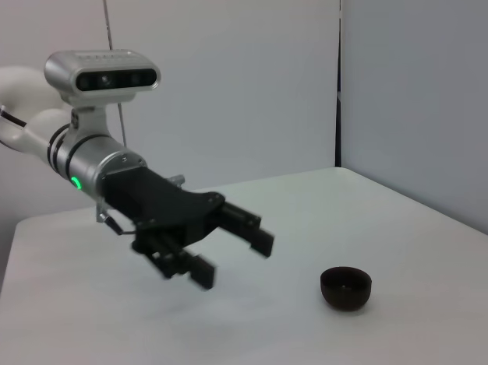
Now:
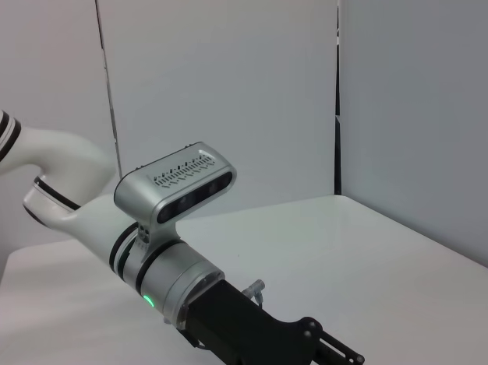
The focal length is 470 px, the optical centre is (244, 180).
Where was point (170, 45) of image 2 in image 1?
[173, 14]
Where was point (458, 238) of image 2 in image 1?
[455, 207]
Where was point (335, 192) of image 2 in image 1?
[335, 164]
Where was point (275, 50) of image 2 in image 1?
[278, 21]
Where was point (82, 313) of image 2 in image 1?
[91, 274]
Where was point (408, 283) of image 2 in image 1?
[405, 248]
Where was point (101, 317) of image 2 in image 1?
[111, 279]
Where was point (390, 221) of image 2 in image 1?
[389, 191]
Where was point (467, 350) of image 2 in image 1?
[462, 308]
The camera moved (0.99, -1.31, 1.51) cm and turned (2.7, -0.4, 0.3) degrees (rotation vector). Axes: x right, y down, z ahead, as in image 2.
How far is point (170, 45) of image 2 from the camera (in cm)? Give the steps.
Match in image 1: (173, 14)
Lens distortion: small
With the camera's turn undone = (173, 14) rotated by (-2.7, 0.4, -0.3) degrees = (177, 39)
Disparity in x = 177 - 170 = 7 px, too small to triangulate
Depth by eye ~ 74.8 cm
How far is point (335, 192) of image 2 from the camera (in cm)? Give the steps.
Match in image 1: (335, 164)
Lens distortion: small
With the camera's turn undone = (335, 164) rotated by (-2.7, 0.4, -0.3) degrees = (338, 186)
Disparity in y = 186 - 192 = -6 px, too small to triangulate
Depth by eye ~ 95.9 cm
